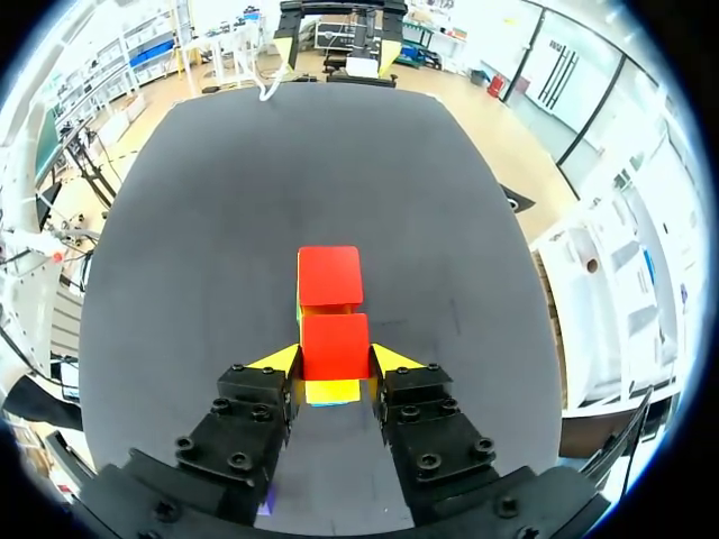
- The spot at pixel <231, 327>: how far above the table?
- Approximately 0.000 metres.
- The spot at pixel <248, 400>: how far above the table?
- Approximately 0.137 metres.
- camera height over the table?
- Approximately 0.222 metres.
